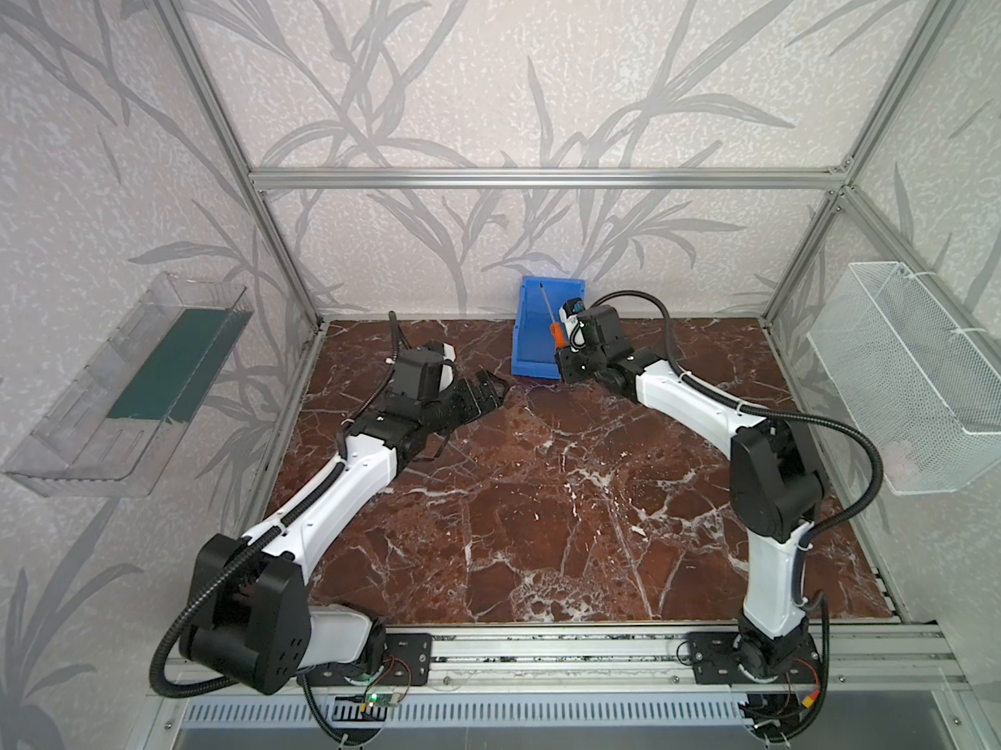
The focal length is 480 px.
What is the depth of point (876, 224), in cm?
88.1
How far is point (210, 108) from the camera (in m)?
0.836
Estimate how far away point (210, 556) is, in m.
0.423
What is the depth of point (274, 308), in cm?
110.1
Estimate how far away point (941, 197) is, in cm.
78.1
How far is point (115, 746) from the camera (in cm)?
68.8
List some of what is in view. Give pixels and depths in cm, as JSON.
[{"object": "horizontal aluminium frame bar", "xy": [259, 178], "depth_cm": 95.5}, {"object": "white wire mesh basket", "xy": [947, 429], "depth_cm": 62.3}]
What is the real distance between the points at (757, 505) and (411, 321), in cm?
93.7
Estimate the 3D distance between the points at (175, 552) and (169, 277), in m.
0.452
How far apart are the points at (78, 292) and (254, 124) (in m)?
0.452
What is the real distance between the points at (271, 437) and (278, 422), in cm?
4.0
